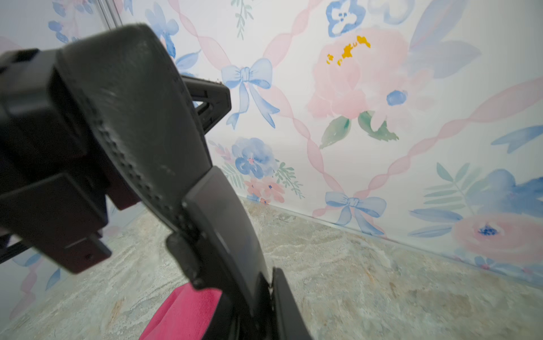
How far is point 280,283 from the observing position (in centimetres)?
8.0

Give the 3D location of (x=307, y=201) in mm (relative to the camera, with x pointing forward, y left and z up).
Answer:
(579, -146, -90)

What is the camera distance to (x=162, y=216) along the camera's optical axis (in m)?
0.051

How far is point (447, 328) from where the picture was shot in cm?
35.3

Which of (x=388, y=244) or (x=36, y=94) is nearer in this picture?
(x=36, y=94)

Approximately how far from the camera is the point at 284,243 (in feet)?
1.696

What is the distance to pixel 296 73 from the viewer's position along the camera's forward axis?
415 mm

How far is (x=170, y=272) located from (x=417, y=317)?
1.789 feet

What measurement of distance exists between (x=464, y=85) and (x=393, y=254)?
360mm

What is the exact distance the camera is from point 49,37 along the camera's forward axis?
46.3 cm

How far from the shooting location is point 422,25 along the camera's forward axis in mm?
301

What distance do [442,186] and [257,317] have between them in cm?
51.4

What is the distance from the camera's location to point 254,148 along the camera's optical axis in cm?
56.7

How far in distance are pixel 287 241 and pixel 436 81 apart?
0.442 metres

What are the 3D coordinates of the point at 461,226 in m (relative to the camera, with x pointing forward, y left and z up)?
(0.423, -0.451, -0.116)

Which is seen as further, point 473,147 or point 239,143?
point 239,143

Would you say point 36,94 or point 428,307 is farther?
point 428,307

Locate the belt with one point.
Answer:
[138, 123]
